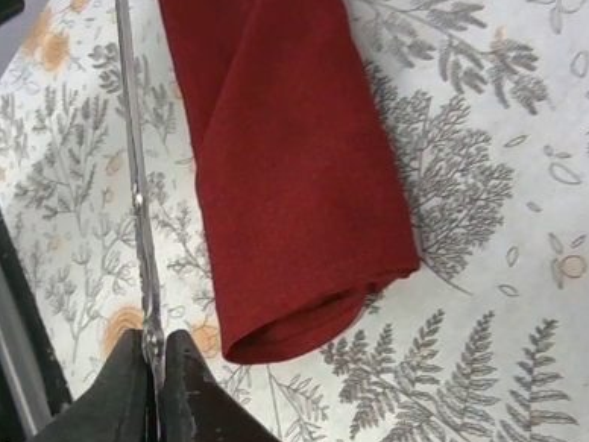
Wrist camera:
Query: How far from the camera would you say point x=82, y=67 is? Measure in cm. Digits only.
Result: 41.9
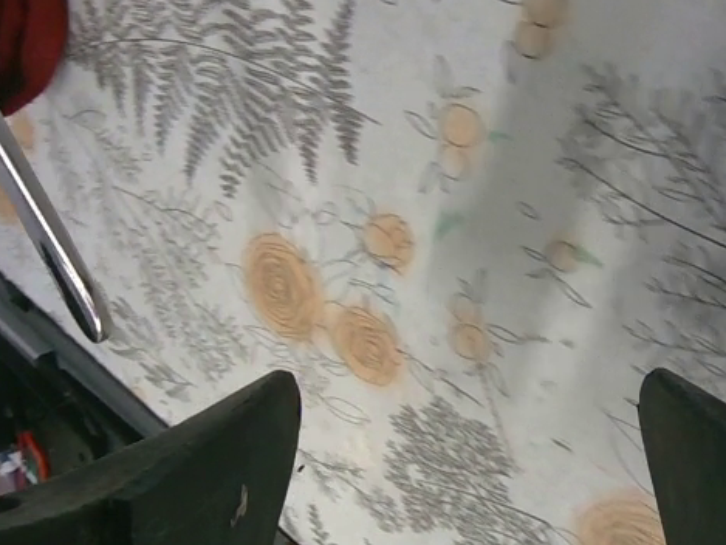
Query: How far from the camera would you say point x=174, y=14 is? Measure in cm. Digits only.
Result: 24.0
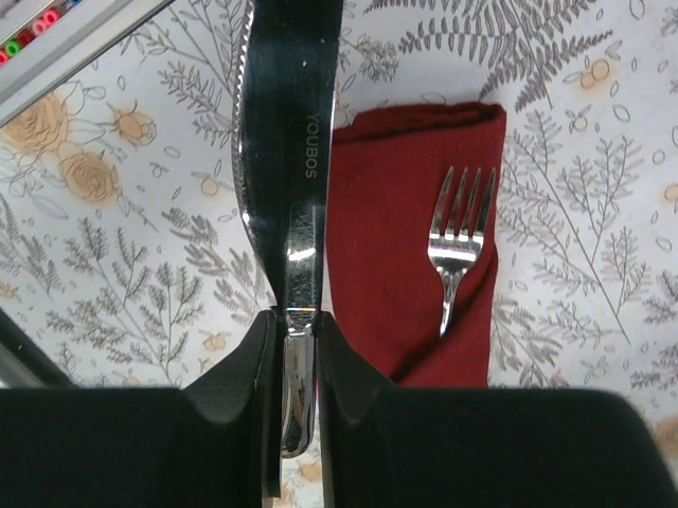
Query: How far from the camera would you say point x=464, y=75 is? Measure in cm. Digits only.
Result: 21.7
